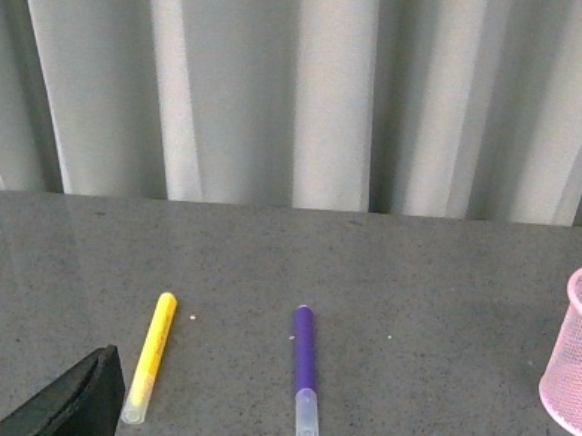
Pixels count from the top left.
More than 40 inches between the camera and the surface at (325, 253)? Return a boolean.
false

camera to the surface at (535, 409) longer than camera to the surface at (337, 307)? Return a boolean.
false

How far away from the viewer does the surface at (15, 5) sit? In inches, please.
roughly 24.5 inches

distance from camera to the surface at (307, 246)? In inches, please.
roughly 24.1 inches

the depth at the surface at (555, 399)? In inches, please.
roughly 16.1 inches

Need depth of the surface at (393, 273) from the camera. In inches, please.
roughly 22.5 inches

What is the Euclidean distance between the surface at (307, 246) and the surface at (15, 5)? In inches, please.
roughly 15.3 inches

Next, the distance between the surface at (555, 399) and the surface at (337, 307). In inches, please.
roughly 7.5 inches

